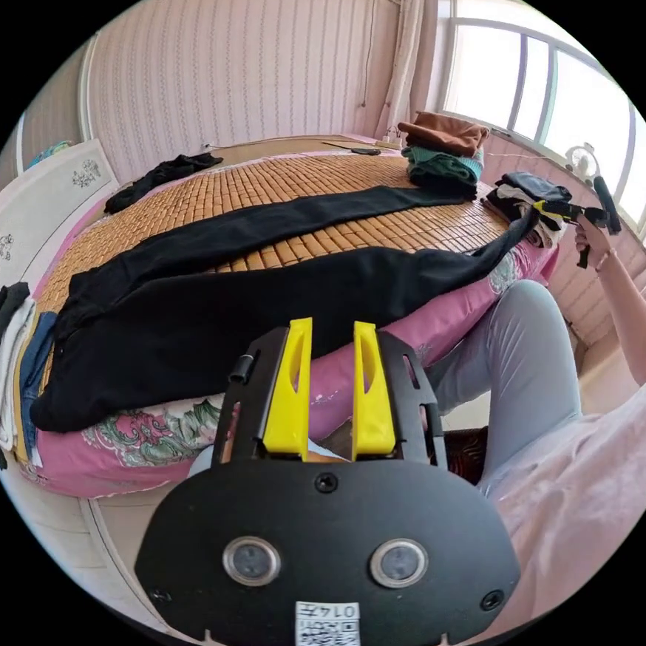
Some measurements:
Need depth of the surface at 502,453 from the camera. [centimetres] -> Approx. 31cm
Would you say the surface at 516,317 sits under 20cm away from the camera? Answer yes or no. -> No
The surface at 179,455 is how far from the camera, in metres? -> Approx. 0.23m
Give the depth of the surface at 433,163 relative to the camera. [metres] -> Approx. 0.62m
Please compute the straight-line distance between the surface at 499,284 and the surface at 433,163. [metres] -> Approx. 0.59m
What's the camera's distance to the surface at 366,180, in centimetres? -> Approx. 71cm
